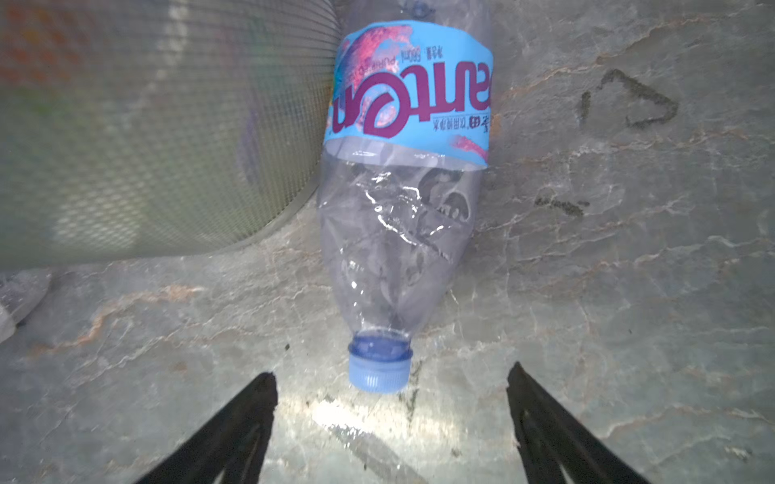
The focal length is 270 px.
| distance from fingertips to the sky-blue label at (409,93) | 11.0 cm. |
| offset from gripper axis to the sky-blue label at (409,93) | 1.0 cm to the right, 8.5 cm up. |
